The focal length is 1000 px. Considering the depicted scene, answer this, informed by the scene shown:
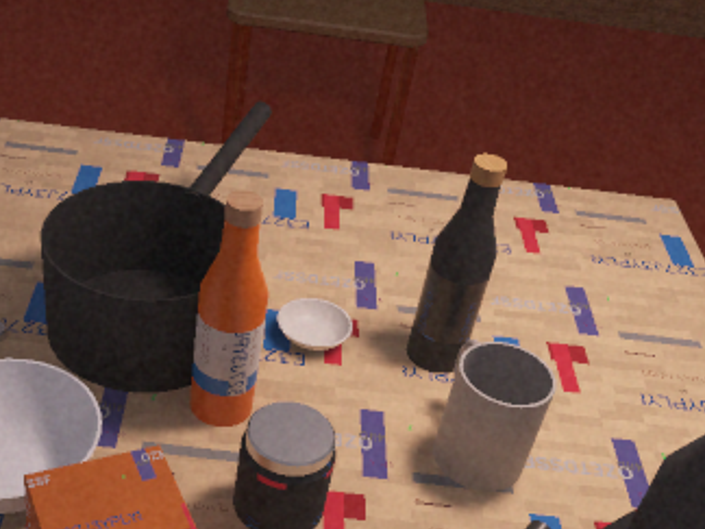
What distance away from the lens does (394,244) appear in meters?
1.209

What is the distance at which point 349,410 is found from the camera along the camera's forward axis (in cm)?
96.4

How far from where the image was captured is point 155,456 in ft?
2.449

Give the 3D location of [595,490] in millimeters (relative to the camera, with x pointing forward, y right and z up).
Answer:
(934, 222, -209)

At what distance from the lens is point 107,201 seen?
3.333ft

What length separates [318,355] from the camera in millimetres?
1022

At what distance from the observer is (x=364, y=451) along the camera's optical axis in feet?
3.028

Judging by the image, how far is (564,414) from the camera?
1013 millimetres

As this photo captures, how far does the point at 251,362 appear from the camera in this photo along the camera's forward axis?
34.77 inches

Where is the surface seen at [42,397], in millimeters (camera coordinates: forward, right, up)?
(864, -276, -118)

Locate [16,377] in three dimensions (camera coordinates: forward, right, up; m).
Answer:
(0.860, -0.299, -0.100)

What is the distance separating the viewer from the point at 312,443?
79.0 centimetres
